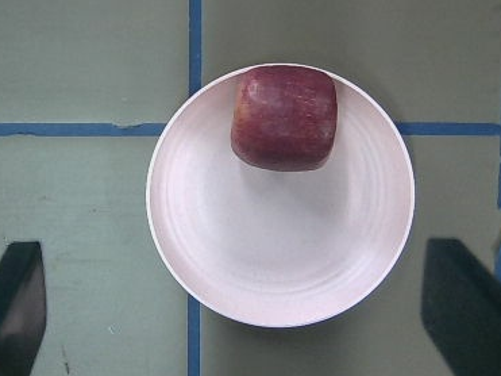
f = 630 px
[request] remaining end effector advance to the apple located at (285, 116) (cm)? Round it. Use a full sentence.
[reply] Along the tool axis, the apple located at (285, 116) sits beyond the tool tip by 24 cm.
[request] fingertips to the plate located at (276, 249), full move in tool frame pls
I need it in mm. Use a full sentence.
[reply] In the gripper's own frame, the offset from the fingertips to the plate located at (276, 249) is 50 mm to the right, 138 mm down and 305 mm forward.
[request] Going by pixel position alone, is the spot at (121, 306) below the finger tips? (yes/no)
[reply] Yes.
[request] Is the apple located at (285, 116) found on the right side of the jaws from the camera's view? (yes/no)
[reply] Yes
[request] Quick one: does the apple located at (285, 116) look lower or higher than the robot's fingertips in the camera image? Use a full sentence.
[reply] In the camera image, the apple located at (285, 116) appears higher than the robot's fingertips.
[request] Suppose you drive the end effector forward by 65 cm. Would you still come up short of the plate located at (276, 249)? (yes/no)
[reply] No
